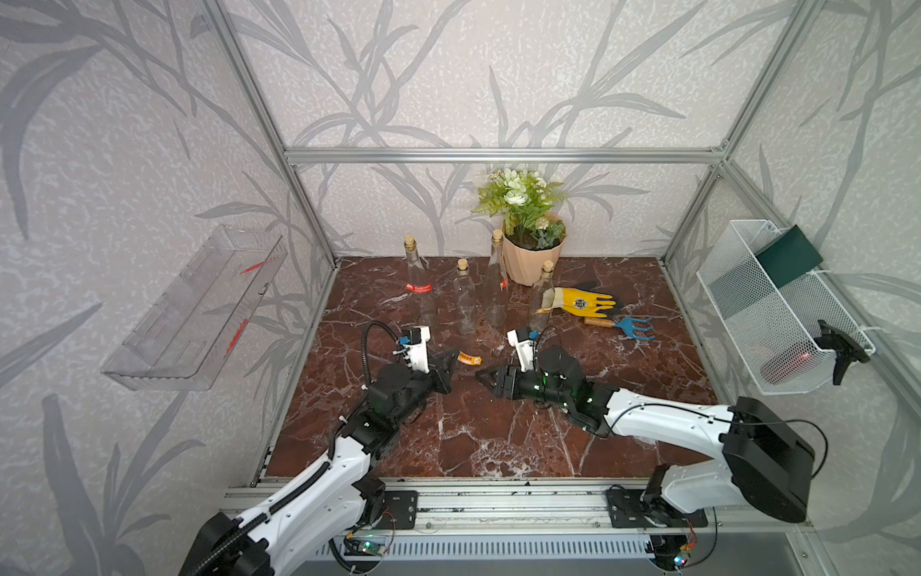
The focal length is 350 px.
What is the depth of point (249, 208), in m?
0.858
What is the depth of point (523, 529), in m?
0.736
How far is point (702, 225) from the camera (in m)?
1.094
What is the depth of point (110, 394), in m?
0.543
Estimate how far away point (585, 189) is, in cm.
107.2
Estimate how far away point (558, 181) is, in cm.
105.1
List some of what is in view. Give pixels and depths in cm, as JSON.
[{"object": "glass bottle near glove", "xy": [543, 292], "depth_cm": 107.5}, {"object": "green artificial plant", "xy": [524, 200], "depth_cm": 95.8}, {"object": "tall slim glass bottle", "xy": [497, 292], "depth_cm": 101.1}, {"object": "pink flower pot", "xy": [523, 266], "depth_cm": 106.5}, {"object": "yellow gardening glove", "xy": [572, 301], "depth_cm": 109.4}]
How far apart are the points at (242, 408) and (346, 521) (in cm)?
42.0
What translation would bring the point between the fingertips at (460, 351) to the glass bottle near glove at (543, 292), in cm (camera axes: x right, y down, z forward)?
23.2, -12.7, 29.3
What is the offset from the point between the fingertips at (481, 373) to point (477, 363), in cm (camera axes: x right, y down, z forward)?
-1.0, -1.6, 2.7
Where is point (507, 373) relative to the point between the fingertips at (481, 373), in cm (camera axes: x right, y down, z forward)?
5.1, -1.8, -7.3
